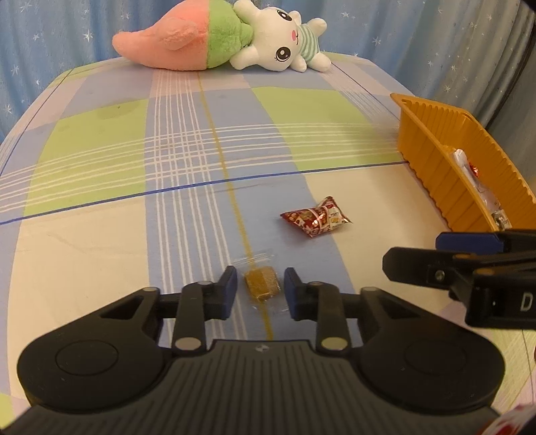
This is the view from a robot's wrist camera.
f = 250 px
Where in the image do you see the orange tray, and how far from the camera (in cm)?
=> (436, 157), 21.1 cm
Give a pixel on a checked cloth, and its distance along the optical axis in cm.
=> (101, 234), 17.5 cm
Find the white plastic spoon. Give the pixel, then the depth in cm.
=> not in the image
